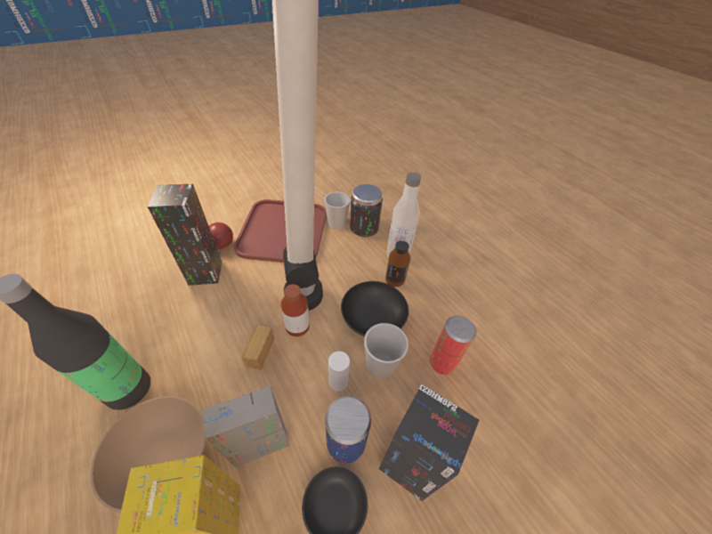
<question>Compute the norm of the vector from the bottle at (x=405, y=214) to the jar at (x=366, y=210). (in cm)</question>
<answer>~12.4 cm</answer>
<question>i need the depth for the jar at (x=366, y=210)
(in cm)</question>
<answer>~82.4 cm</answer>
<question>Between the box at (x=429, y=444) and the spot at pixel (x=190, y=410), how far is it? (in cm)</question>
<answer>~39.8 cm</answer>
<question>Need the closer of the spot at pixel (x=275, y=216) and the box at (x=429, y=444) to the camera.</question>
<answer>the box at (x=429, y=444)</answer>
<question>Along the viewing direction, how far away is the bottle at (x=405, y=214)? (in cm)</question>
<answer>~73.5 cm</answer>
